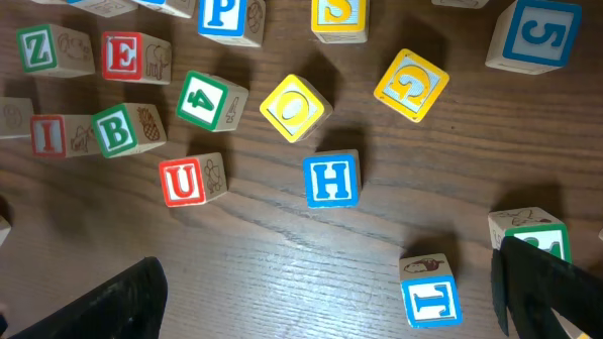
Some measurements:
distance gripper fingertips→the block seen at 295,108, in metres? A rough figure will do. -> 0.11m
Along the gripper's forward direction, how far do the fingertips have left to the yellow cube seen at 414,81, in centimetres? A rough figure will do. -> 10cm
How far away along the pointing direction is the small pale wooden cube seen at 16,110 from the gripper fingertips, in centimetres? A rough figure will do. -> 17cm
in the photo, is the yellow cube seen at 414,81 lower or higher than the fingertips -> higher
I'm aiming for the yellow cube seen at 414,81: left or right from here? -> right
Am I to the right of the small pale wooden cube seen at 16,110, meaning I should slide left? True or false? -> true
